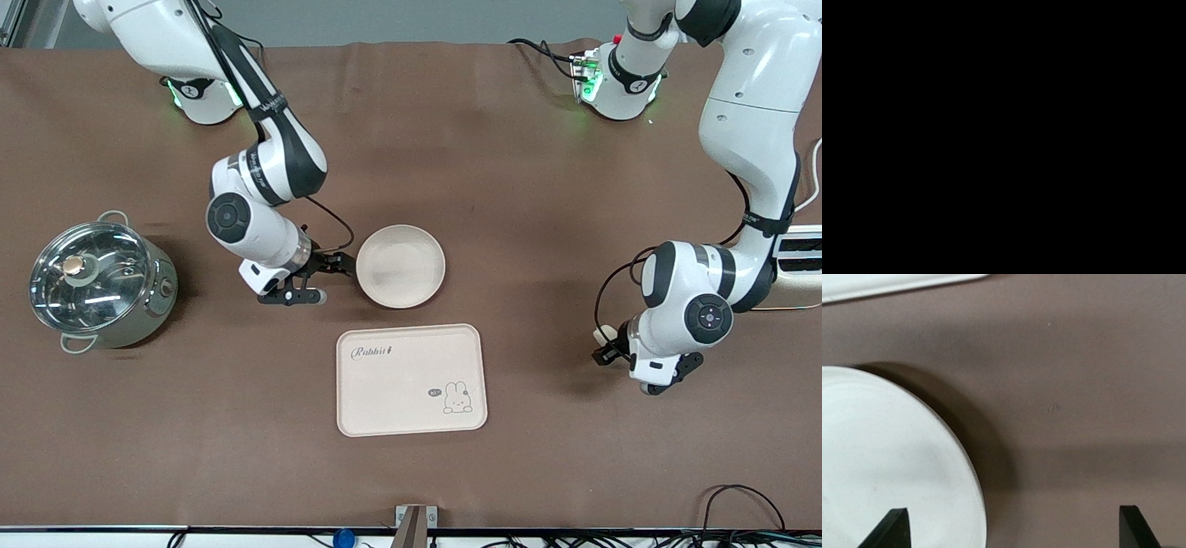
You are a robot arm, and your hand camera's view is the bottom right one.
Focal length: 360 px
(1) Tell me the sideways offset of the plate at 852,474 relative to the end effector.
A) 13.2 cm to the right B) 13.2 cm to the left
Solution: B) 13.2 cm to the left
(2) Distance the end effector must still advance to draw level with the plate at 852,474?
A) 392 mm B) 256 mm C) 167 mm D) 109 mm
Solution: D) 109 mm
